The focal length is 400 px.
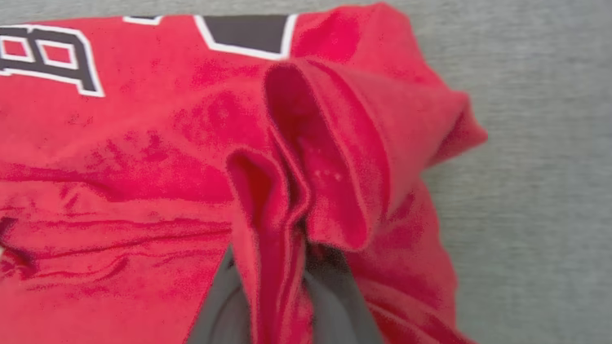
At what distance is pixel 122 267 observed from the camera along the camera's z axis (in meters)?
0.17

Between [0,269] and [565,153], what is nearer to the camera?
[565,153]

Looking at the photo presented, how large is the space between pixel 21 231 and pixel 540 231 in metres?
0.22

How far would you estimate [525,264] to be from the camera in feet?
0.47

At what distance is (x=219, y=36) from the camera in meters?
0.16

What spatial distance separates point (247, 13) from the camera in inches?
6.71

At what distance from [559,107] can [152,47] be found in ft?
0.53

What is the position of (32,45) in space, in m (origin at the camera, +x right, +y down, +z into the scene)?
(-0.130, -0.061, 0.181)

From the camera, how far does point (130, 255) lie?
16.7 cm

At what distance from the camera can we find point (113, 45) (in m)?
0.17

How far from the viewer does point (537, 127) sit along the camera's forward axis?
147 mm

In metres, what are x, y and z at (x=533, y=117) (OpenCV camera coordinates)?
(0.080, -0.019, 0.147)

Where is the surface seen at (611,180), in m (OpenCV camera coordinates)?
(0.104, 0.003, 0.142)

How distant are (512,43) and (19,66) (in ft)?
0.70

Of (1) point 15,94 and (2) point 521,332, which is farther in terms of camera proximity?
(1) point 15,94

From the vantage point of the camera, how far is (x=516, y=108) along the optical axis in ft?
0.49

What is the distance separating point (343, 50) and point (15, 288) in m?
0.18

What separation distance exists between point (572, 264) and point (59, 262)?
0.683 feet

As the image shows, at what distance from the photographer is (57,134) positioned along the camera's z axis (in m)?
0.17

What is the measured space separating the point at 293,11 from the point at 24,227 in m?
0.16
